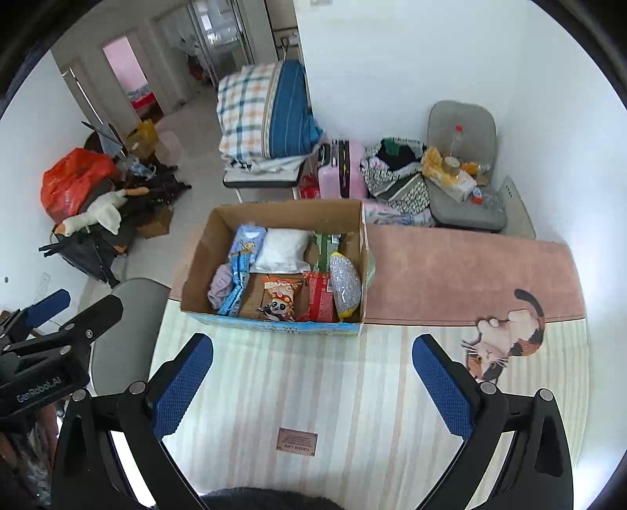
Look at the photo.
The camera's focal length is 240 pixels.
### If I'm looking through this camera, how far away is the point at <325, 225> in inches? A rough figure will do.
20 in

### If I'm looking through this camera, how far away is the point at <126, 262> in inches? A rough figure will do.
61 in

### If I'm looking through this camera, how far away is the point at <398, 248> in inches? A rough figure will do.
20 in

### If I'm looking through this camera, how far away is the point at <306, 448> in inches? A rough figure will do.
13 in

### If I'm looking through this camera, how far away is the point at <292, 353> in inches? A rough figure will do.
17 in

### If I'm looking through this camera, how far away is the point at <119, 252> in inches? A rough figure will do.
58 in

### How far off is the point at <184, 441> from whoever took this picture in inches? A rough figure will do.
14 in

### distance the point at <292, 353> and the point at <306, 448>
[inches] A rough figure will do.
7 in

